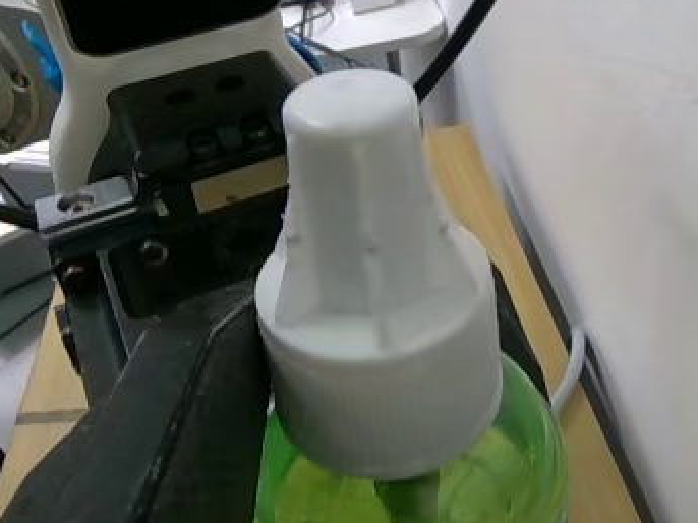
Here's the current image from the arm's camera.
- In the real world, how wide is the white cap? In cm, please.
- 2.7 cm
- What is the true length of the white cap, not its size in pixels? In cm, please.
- 4.7 cm
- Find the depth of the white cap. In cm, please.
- 8.7 cm
